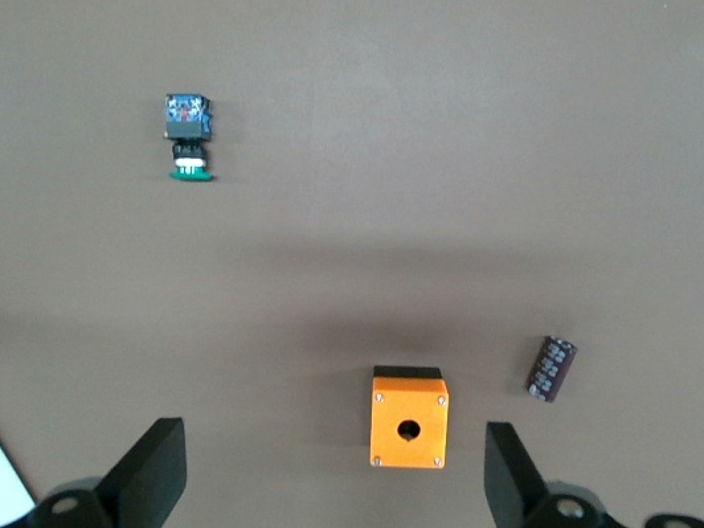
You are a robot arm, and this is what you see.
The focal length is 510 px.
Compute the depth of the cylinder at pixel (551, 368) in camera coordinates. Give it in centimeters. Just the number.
51.4
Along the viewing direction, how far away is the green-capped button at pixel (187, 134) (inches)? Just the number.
18.9
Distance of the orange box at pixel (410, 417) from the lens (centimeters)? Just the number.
49.2
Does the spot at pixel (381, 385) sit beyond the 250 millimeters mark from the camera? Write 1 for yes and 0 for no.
1
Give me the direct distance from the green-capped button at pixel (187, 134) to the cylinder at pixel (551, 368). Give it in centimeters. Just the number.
42.4
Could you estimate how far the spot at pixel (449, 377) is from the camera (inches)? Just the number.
21.5
